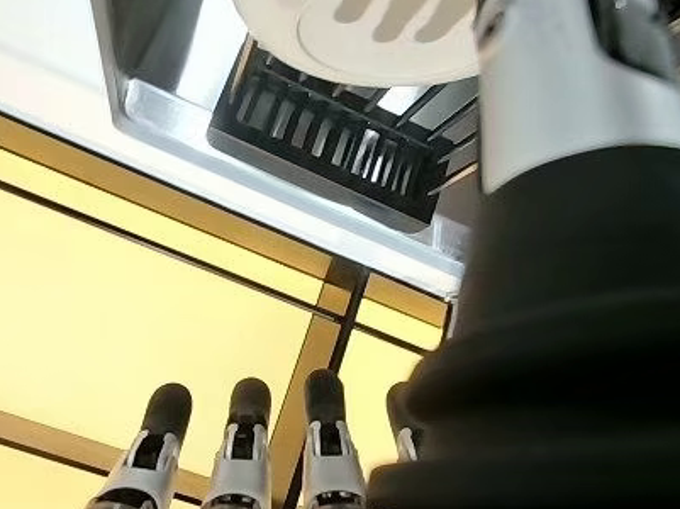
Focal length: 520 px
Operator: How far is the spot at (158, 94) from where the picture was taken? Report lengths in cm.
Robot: approx. 39.5cm
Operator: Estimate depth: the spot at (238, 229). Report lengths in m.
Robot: approx. 0.528m
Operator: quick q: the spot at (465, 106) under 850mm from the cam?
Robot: yes
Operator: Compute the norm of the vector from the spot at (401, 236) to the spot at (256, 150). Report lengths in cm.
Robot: approx. 15.5cm
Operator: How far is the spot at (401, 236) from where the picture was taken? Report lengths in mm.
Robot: approx. 468mm
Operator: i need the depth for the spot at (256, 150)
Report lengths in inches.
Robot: approx. 15.3in
